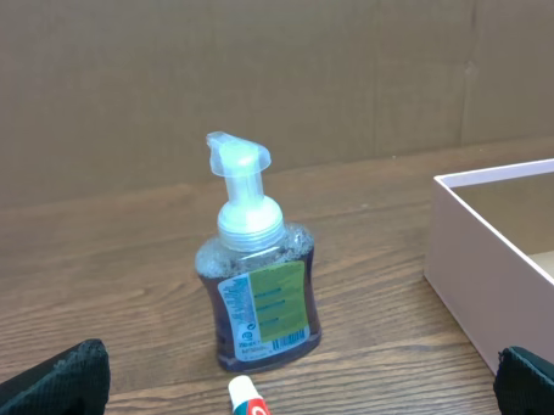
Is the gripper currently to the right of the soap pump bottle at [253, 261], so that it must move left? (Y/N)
Y

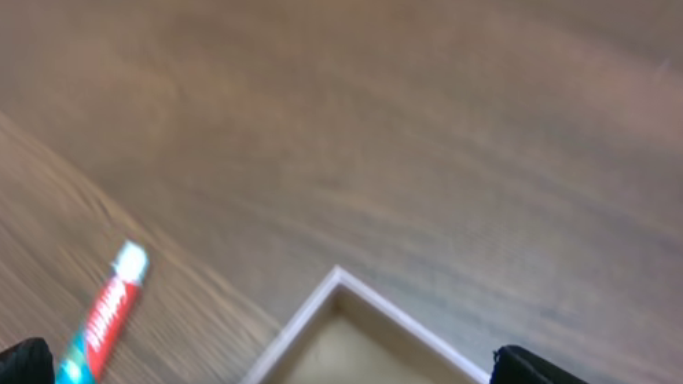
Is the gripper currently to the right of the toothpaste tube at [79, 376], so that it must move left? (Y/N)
Y

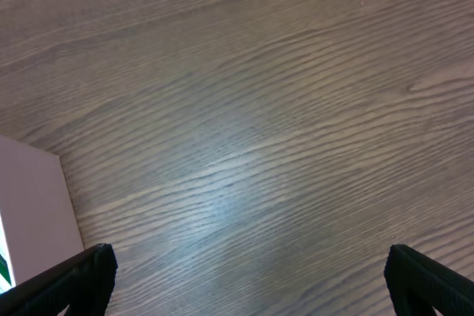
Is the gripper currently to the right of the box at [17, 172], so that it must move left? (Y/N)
Y

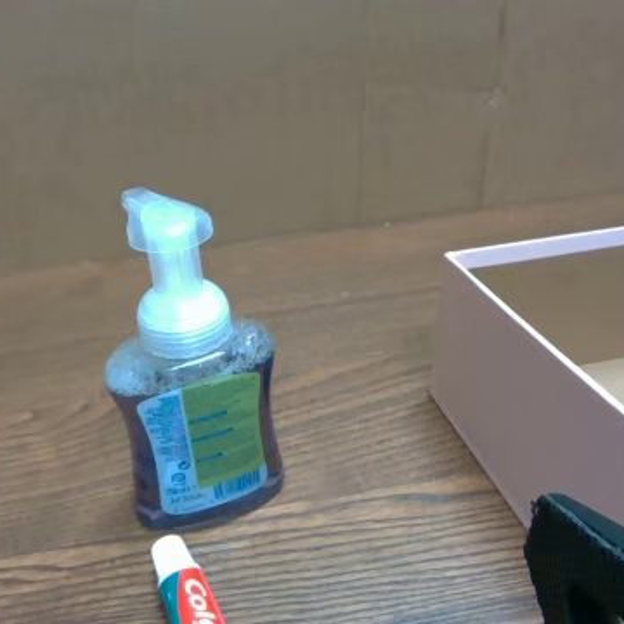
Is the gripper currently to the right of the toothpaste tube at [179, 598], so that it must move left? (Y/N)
Y

